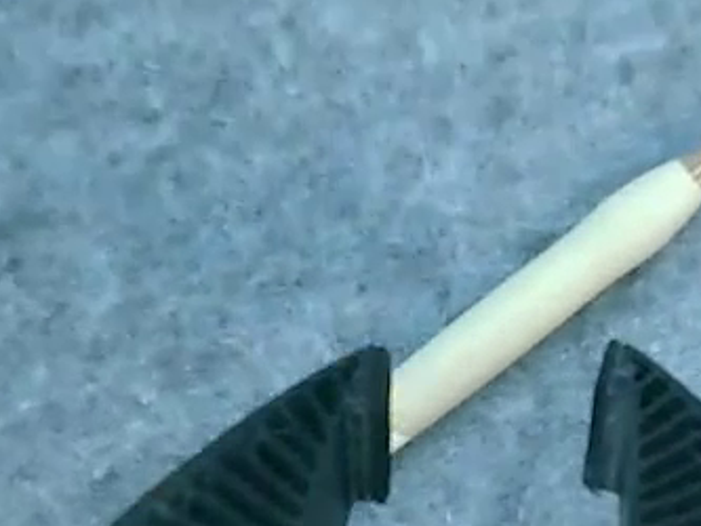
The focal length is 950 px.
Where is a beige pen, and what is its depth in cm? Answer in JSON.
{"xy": [645, 211], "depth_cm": 14.1}
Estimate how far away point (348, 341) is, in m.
0.161
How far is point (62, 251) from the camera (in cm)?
15.7
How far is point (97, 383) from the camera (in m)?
0.166
